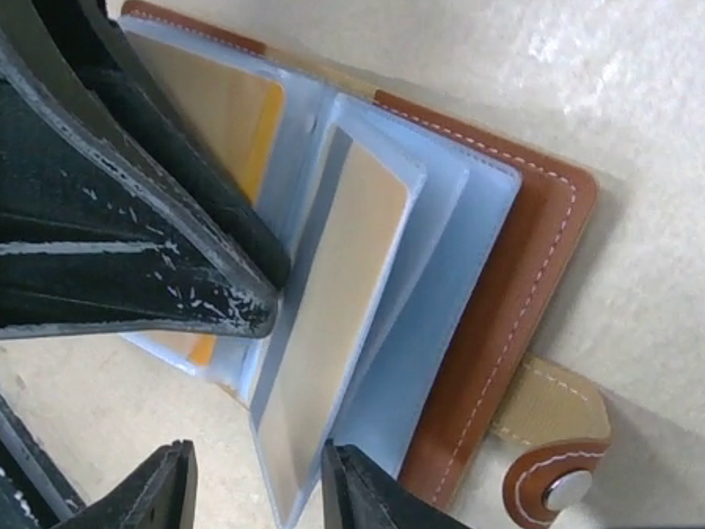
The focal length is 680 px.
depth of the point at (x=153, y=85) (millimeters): 163
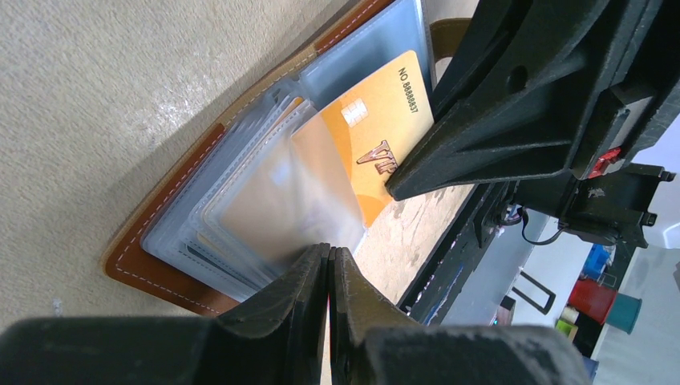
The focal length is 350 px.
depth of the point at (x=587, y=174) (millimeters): 144
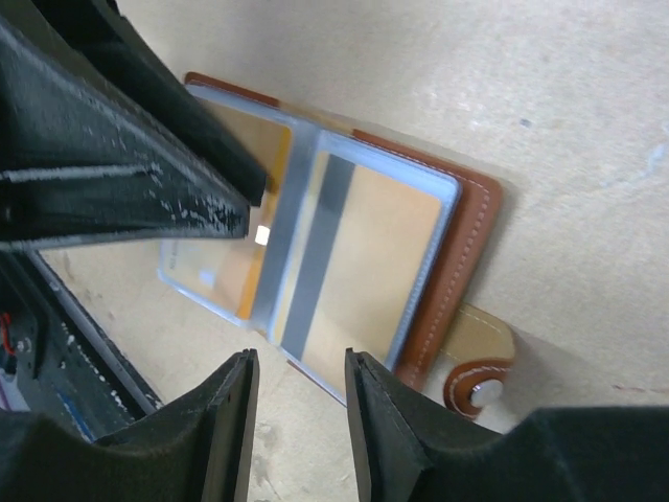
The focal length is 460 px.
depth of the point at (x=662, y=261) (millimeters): 121
